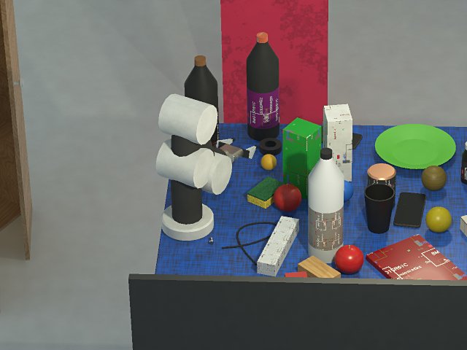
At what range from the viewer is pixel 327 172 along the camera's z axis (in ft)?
16.523

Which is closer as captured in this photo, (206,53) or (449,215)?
(449,215)

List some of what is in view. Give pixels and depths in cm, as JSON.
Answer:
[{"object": "sponge", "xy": [264, 192], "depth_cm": 537.9}, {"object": "book", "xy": [414, 262], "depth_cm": 514.6}]

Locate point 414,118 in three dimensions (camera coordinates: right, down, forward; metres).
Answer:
(0.618, -0.193, 7.056)

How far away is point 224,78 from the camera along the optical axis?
22.626 ft

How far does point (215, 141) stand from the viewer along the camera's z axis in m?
5.516

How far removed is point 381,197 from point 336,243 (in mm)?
212

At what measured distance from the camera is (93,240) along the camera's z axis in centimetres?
651.9

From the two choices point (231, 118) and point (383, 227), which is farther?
point (231, 118)

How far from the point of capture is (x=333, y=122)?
5.351m

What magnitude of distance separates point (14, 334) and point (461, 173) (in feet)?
4.959

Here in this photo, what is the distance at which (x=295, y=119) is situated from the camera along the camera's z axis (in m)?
5.359

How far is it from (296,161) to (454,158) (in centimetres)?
47.0

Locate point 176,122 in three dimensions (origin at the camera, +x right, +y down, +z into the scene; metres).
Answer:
(-0.142, -0.129, 5.107)

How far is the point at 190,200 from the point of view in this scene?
17.134 ft

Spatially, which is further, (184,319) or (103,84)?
(103,84)

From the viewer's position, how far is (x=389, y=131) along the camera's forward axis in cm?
562.0

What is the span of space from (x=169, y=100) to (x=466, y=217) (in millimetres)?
818
